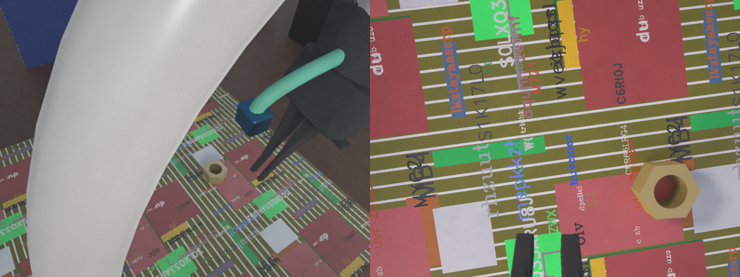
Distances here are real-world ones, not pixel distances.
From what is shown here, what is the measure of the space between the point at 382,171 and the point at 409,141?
2.9 cm

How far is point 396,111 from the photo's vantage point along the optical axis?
24.3 cm

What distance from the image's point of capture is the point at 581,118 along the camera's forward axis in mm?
258

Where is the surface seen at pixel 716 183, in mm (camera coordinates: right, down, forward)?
(125, 35, 272)

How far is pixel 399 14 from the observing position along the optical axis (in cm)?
23.9

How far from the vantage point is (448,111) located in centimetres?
24.7

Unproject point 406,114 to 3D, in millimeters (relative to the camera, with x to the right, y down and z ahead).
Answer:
(-108, -17, 244)

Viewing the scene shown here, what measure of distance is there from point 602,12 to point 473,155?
14.2 cm

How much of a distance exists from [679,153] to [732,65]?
3.08 inches

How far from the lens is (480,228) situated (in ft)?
0.836

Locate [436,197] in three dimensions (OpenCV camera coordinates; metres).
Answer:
(-0.087, 0.044, 0.250)

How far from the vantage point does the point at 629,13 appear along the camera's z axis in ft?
0.843

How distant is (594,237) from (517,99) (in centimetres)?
12.0

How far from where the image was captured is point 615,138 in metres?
0.262

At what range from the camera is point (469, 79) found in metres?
0.247

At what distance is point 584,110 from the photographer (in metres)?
0.258
